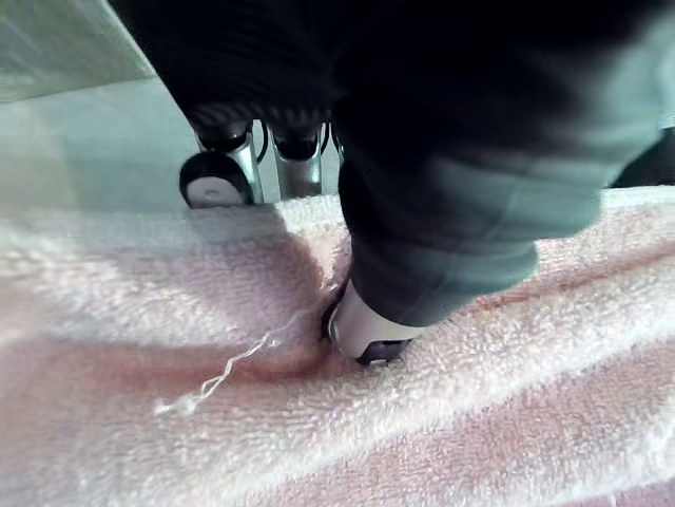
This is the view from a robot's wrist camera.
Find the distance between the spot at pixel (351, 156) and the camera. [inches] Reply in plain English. Estimated at 2.7 in.
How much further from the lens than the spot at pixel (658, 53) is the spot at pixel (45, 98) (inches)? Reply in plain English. Looks like 5.0 in.
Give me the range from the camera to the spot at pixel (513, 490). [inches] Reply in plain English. That's 3.5 in.
